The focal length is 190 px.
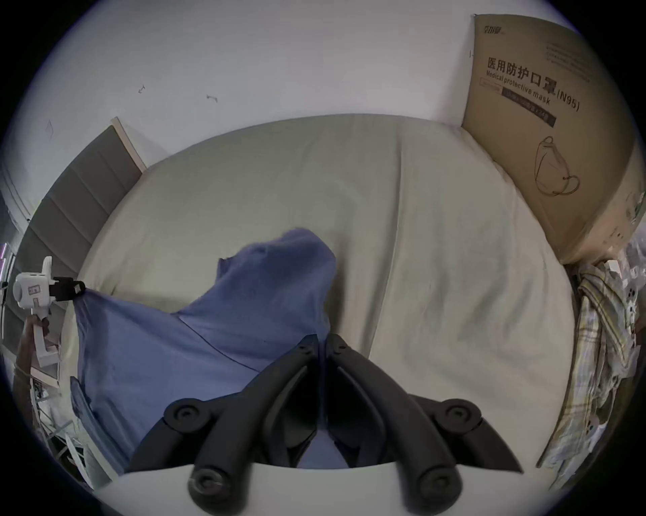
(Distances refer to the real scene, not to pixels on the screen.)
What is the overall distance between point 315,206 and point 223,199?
0.185 metres

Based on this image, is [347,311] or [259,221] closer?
[347,311]

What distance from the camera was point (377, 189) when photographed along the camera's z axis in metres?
0.283

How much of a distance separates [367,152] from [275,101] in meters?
0.439

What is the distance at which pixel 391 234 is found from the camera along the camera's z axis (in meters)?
0.235

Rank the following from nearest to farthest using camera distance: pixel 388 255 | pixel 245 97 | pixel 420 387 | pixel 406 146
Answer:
pixel 420 387 < pixel 388 255 < pixel 406 146 < pixel 245 97

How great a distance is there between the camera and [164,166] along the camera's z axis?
0.555 meters

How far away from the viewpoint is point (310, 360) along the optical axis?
0.081 metres

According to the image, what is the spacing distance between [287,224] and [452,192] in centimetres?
28.2

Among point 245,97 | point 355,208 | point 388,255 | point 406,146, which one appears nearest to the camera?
point 388,255

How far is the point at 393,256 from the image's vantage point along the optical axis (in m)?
0.218

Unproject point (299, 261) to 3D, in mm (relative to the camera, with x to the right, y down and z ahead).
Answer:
(-22, 3, 182)

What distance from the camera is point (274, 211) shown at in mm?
281

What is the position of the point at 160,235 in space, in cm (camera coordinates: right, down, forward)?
(-33.1, -4.7, 29.8)

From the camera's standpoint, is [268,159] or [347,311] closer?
[347,311]

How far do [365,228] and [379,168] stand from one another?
5.98 inches

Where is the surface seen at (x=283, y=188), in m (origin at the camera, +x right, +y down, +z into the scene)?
(-0.068, -0.119, 0.309)

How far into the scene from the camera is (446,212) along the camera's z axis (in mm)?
247

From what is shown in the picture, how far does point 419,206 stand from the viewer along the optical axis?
10.13 inches

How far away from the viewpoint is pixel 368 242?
0.760 ft

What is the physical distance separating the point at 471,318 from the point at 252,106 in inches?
32.29

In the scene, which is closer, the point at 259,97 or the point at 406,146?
the point at 406,146
